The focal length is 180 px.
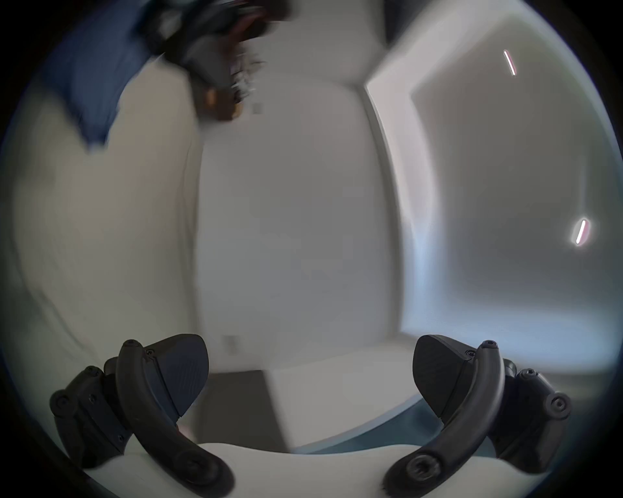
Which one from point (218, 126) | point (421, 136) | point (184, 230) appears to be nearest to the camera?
point (184, 230)

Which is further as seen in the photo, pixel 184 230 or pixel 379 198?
pixel 379 198

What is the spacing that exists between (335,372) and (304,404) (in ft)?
1.57

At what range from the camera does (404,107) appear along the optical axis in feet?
5.41

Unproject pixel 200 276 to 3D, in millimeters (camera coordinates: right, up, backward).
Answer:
(-837, -203, -1214)

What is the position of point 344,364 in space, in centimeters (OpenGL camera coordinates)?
(30.4, -106.2, -146.7)

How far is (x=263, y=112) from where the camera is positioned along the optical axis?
4.809 ft

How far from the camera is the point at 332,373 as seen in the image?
1323 millimetres

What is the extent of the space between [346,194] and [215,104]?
1540 millimetres

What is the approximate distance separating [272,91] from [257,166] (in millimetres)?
1033

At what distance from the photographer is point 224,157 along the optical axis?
4.348ft

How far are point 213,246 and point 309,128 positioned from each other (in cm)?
147.0

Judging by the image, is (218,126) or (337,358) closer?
(218,126)

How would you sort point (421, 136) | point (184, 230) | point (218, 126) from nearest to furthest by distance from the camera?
1. point (184, 230)
2. point (218, 126)
3. point (421, 136)

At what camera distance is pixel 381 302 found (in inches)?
72.31

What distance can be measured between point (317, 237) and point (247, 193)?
2.274ft

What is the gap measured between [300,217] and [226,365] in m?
1.41

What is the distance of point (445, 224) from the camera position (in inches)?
58.71

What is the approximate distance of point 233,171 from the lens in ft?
4.43

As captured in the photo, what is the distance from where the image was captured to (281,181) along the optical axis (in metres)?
1.50

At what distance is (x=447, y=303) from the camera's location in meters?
1.43

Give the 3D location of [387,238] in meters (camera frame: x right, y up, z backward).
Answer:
(0.821, 0.118, -1.883)
